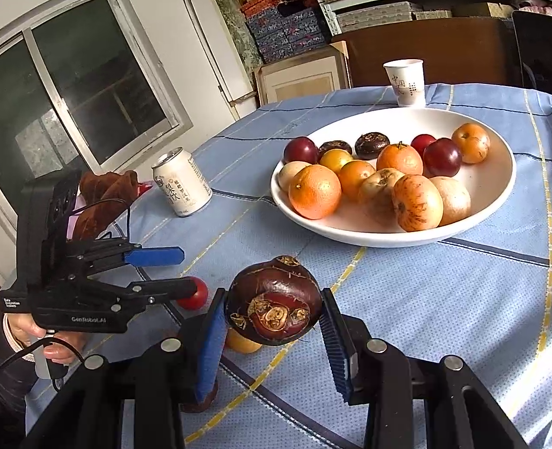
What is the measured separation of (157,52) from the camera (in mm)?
1150

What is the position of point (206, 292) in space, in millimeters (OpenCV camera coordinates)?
(-62, 60, 224)

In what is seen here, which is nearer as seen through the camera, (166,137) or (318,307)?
(318,307)

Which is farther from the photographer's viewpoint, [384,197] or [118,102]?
[118,102]

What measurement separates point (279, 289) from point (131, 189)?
834 millimetres

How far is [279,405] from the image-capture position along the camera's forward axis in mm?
136

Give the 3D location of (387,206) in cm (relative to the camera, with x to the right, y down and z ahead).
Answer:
(8.2, -1.4, 18.4)

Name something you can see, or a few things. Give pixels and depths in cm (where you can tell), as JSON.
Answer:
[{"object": "dark brown water chestnut", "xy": [274, 299]}, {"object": "brown cloth", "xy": [105, 193], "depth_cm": 74.1}]

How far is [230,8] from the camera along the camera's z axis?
1302mm

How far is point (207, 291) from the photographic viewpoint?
0.226 metres

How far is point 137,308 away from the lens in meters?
0.166

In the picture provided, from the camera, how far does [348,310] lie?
0.173 meters

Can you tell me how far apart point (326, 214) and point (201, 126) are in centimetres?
144.6

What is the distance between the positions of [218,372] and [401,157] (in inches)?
9.07

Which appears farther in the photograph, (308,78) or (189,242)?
(308,78)

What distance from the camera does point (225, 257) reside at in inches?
10.61

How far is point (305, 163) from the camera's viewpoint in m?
0.269

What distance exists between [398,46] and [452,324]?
1284 mm
